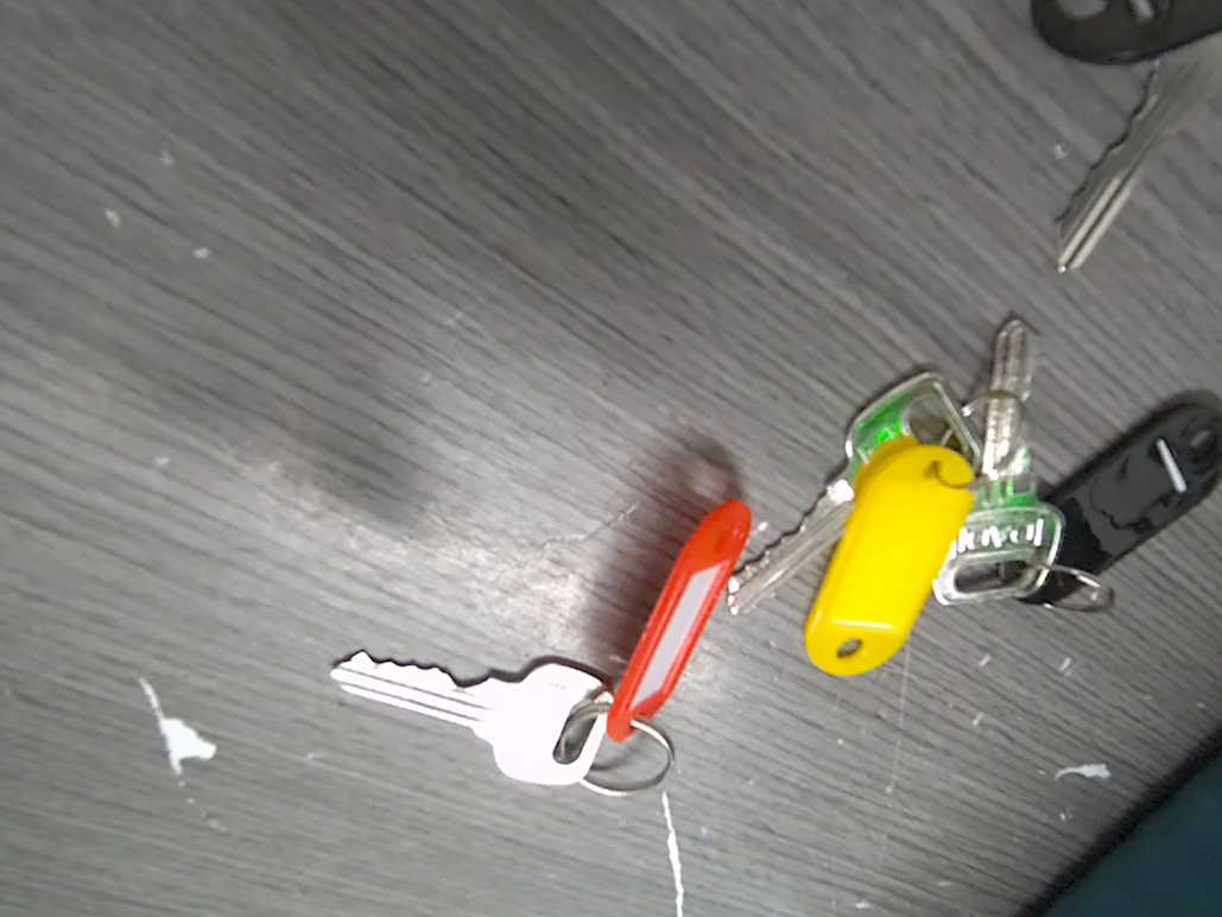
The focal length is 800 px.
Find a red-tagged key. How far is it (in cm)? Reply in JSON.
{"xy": [708, 561], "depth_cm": 13.8}
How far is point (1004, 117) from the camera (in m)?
0.120
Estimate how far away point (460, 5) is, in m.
0.102
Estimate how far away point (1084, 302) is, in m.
0.137
